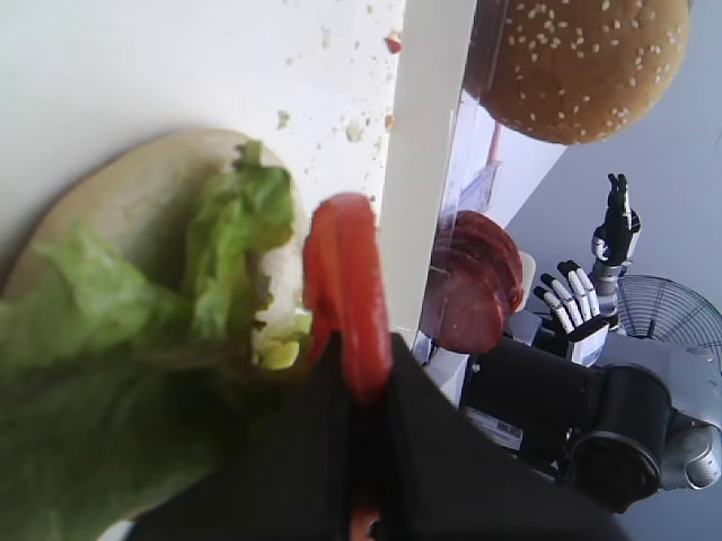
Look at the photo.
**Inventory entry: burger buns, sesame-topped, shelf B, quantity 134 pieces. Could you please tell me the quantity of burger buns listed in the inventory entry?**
134 pieces

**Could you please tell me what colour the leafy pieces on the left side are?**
The leafy pieces on the left are green.

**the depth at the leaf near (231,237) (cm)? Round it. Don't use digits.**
Nine centimetres

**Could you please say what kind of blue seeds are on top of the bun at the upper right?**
The seeds on that bun are not blue; they are pale, cream-coloured seeds that look like sesame.

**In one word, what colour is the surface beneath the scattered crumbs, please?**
White

